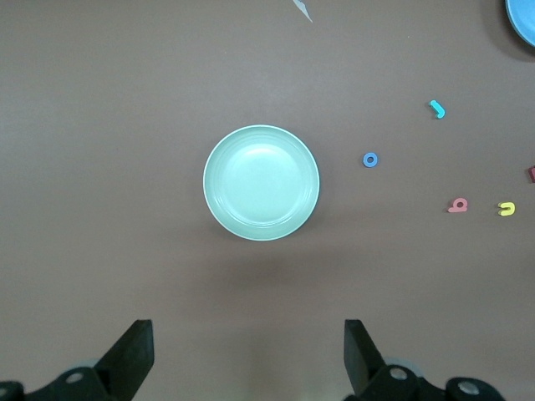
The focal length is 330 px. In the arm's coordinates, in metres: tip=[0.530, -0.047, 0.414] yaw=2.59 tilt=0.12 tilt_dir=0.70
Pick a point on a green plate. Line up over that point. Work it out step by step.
Green plate: pixel (260, 183)
Where the gripper would land: (273, 190)
Gap right in the picture ≈ -0.022 m
Gap up in the picture ≈ 0.013 m
Picture right, in the arm's axes = (cos(yaw), sin(yaw)) = (cos(2.59), sin(2.59)) = (-0.852, 0.524)
Picture up, in the arm's axes = (-sin(yaw), cos(yaw)) = (-0.524, -0.852)
Move = gap right * picture right + gap up * picture up = -0.022 * (-0.852, 0.524) + 0.013 * (-0.524, -0.852) = (0.012, -0.023) m
New position = tip + move = (0.530, -0.047) + (0.012, -0.023) = (0.542, -0.070) m
Length of the move = sqrt(0.012^2 + (-0.023)^2) = 0.026 m
Lined up before moving (within 0.02 m)? 0.026 >= 0.02, so no
